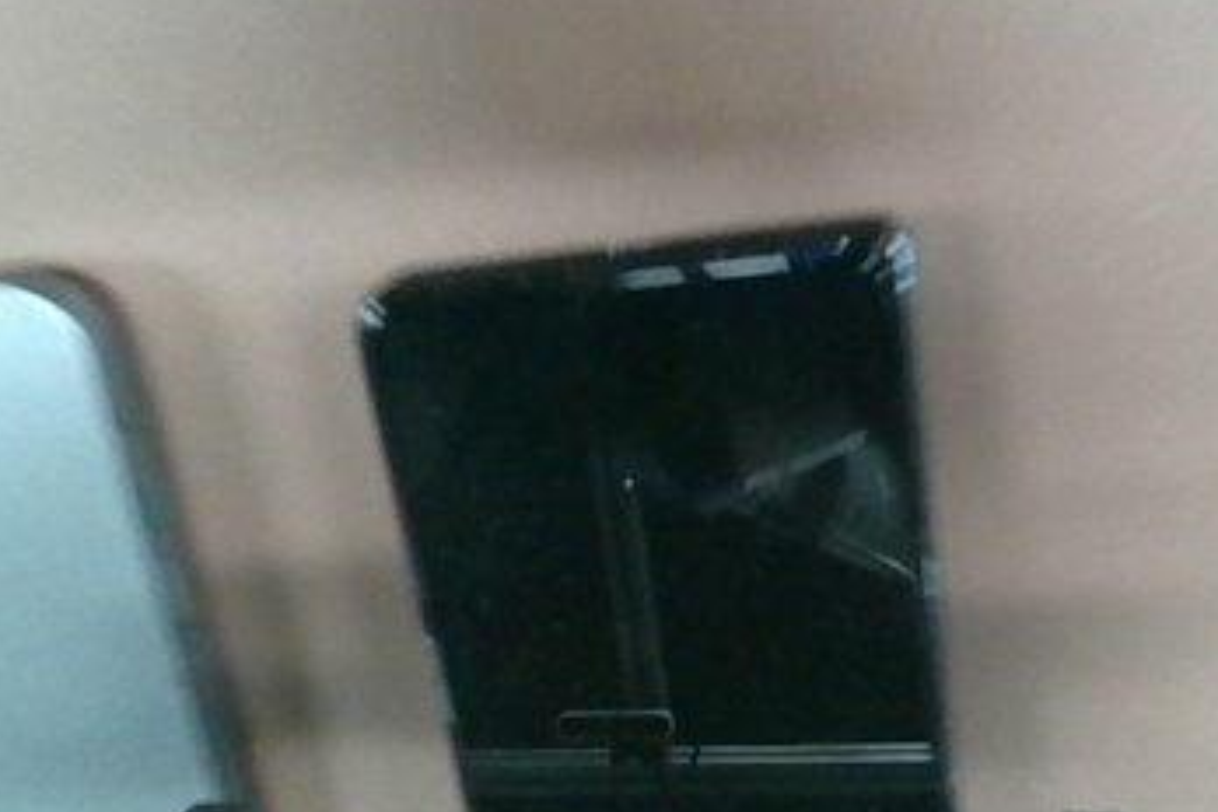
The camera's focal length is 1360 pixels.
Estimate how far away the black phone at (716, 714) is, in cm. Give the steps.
True size ≈ 6.5 cm
Edge pixels: (457, 736), (938, 697)
Size in the image = sqrt((938 - 457)^2 + (736 - 697)^2) = 483 px
Distance = focal length * true size / size in the image = 1360 * 6.5 / 483 = 18.3 cm
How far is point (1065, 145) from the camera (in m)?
0.170
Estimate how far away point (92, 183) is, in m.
0.172
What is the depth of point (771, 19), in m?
0.166
